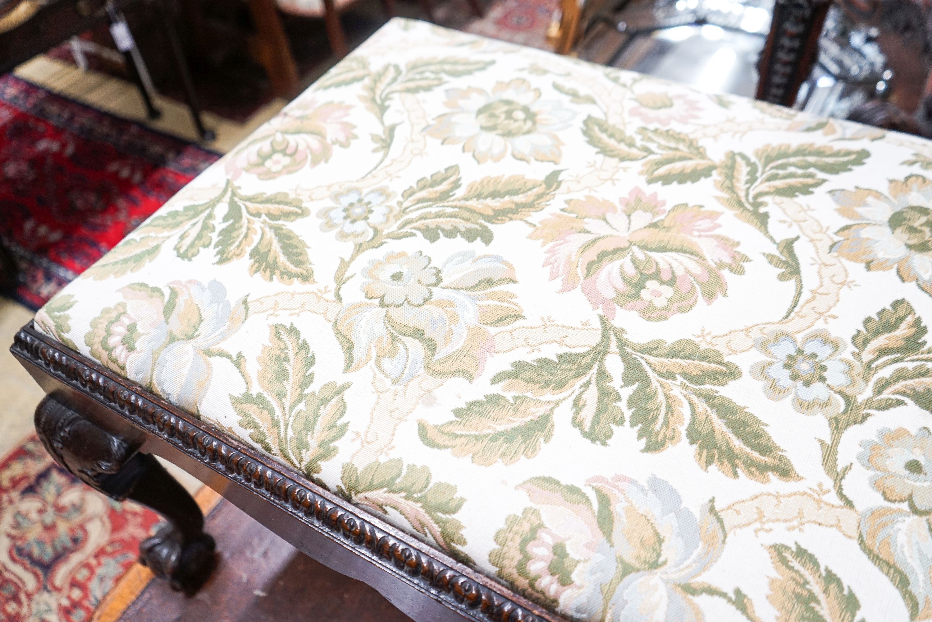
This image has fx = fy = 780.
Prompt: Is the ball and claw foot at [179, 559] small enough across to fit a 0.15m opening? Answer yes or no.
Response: yes

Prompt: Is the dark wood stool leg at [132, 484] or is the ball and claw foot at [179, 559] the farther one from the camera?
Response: ball and claw foot

